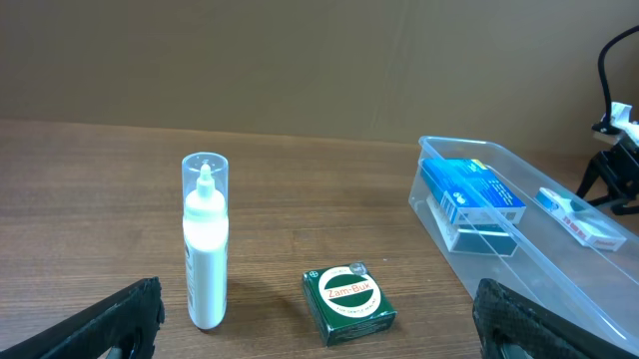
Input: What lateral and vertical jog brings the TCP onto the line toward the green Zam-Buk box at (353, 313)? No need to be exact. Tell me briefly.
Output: 3 centimetres right and 14 centimetres down, then it's aligned.
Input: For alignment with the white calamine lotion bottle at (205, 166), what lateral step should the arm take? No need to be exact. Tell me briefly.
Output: Should be 7 centimetres left.
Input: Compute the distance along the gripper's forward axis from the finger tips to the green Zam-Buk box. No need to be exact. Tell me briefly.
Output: About 12 centimetres along the axis.
